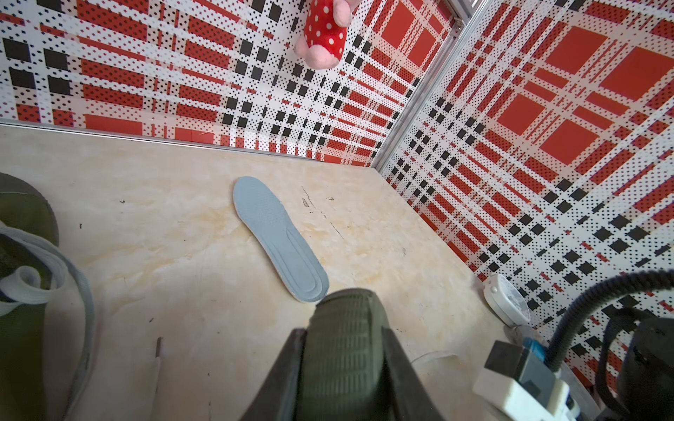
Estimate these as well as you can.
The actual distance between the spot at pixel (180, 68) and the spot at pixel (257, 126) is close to 6.6 in.
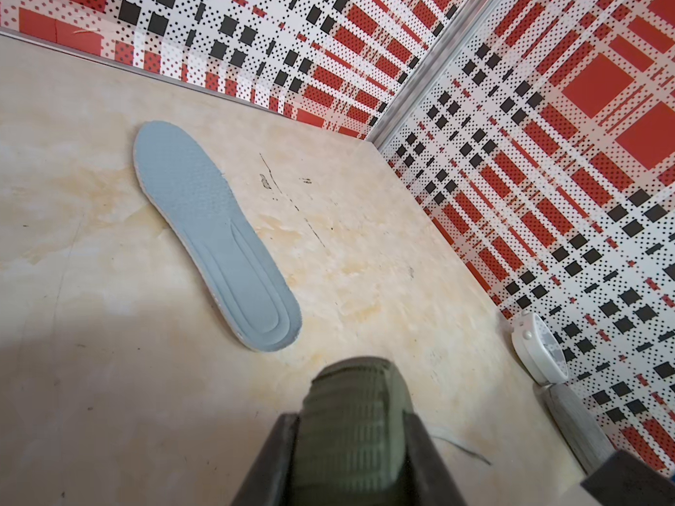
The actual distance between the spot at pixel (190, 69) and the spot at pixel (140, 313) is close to 14.2 in.
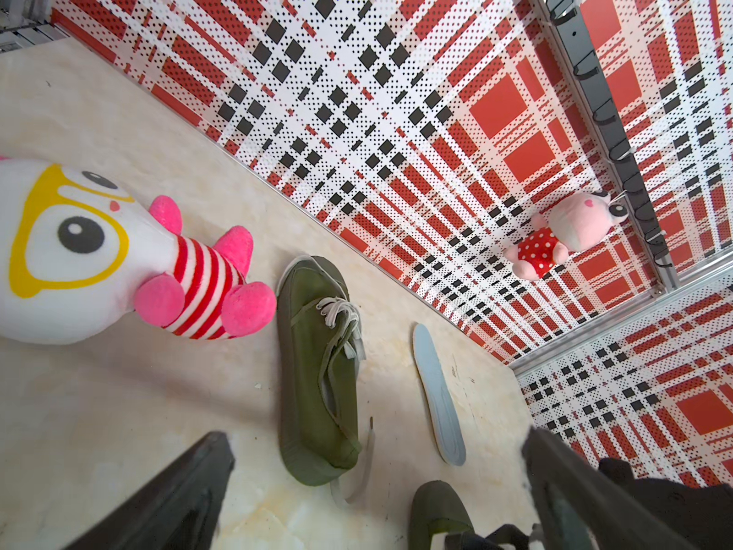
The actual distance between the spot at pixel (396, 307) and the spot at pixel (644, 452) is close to 25.7 in.
